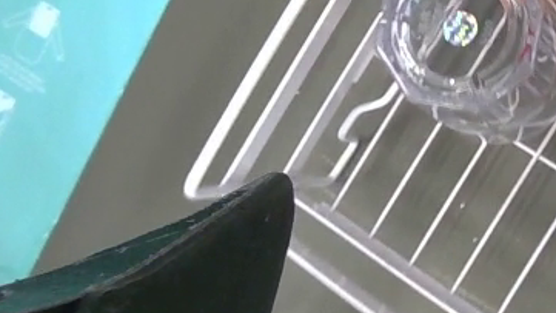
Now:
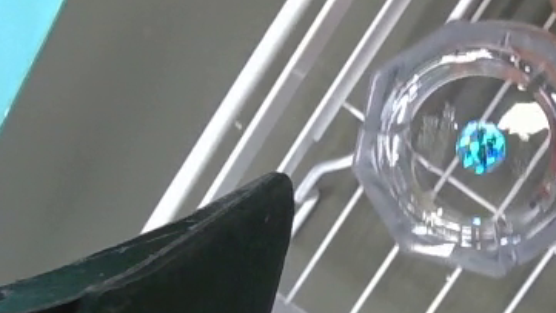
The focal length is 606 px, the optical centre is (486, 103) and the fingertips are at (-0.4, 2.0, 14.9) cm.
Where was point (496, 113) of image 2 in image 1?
[469, 5]
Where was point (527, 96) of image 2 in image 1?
out of view
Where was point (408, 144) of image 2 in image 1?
[412, 29]
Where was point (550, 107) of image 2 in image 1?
out of view
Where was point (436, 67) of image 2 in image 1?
out of view
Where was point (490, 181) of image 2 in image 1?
[465, 52]
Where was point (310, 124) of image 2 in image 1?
[348, 67]
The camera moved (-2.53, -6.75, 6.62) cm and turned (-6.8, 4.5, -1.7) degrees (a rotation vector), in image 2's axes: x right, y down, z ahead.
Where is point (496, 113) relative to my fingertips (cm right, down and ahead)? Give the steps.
Match in image 1: (469, 5)
Lens distortion: small
Without the rotation = (469, 5) rotated by (6.8, -4.5, 1.7) degrees = (424, -73)
Disparity in y = -73 − 113 = -186 px
Pixels from centre = -73 − 103 = -176 px
Depth = (focal length × move down − pixels from centre × move ahead) / disparity = (606 × (-6.75) − (-176) × 6.62) / (-186) = (-4090.5 − (-1165.12)) / (-186) = -2925.38 / (-186) = 15.7 cm
Right of the camera = (x − centre x) × depth / focal length = (496 − 486) × 15.7 / 606 = 0.3 cm
Down from the camera = (y − centre y) × depth / focal length = (113 − 103) × 15.7 / 606 = 0.3 cm
From the fingertips = (right, down, depth) − fingertips = (0.3, 0.3, 15.7) − (-0.4, 2.0, 14.9) = (0.7, -1.7, 0.8) cm
Would the fingertips close on that exact spot? no
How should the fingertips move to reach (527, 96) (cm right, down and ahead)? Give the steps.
Match in image 1: out of view, so can't triangulate
Depth ≈ 15.5 cm
Right of the camera = (x − centre x) × depth / focal length = (527 − 486) × 15.5 / 606 = 1.0 cm
Down from the camera = (y − centre y) × depth / focal length = (96 − 103) × 15.5 / 606 = -0.2 cm
From the fingertips = (right, down, depth) − fingertips = (1.0, -0.2, 15.5) − (-0.4, 2.0, 14.9) = (1.4, -2.2, 0.6) cm
Would the fingertips close on that exact spot? no
